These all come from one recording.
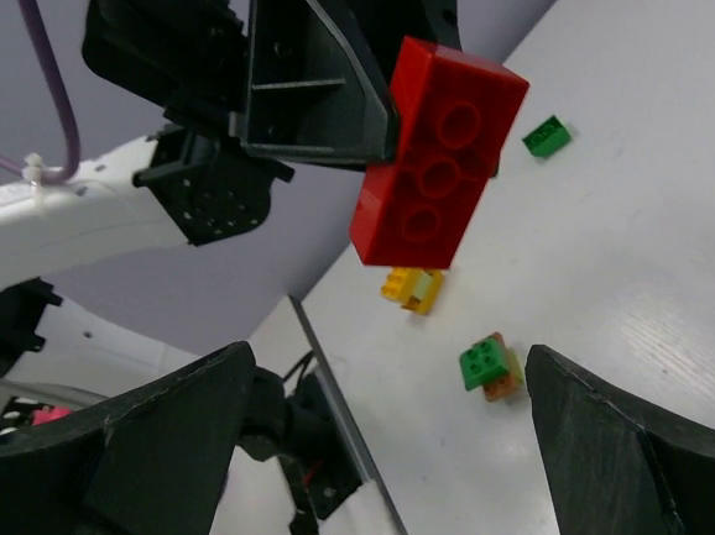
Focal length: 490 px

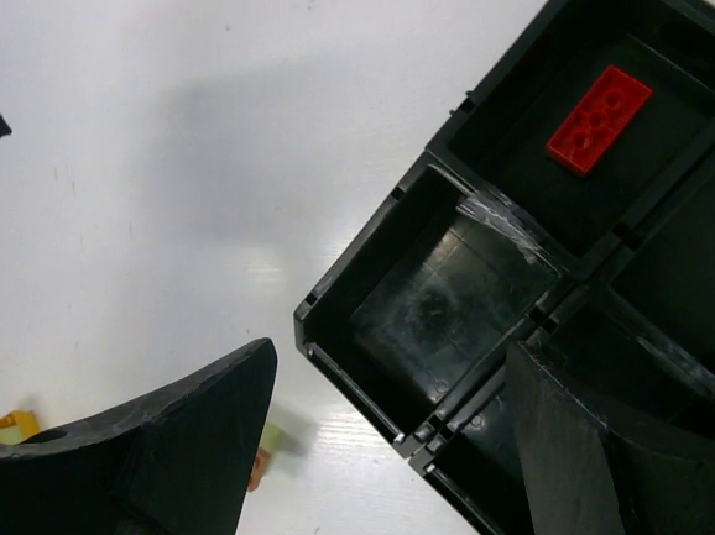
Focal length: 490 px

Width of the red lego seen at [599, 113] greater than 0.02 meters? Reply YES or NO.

YES

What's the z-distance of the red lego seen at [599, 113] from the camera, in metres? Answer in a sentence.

Judging by eye, the red lego seen at [599, 113] is 0.309 meters from the camera.

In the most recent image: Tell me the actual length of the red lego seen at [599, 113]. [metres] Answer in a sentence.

From one end to the other, the red lego seen at [599, 113] is roughly 0.067 meters.

